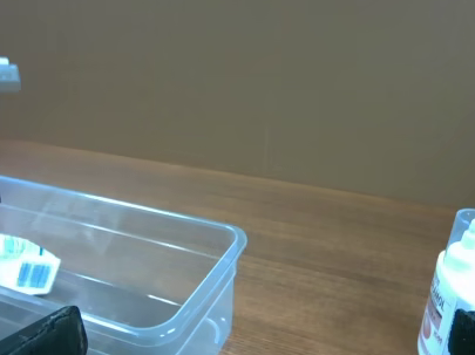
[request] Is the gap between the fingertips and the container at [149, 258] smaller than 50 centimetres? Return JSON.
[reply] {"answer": true}
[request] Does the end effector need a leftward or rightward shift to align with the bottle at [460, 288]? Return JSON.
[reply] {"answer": "right"}
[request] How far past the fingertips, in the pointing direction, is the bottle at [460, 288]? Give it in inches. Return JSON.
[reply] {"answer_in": 5.6}
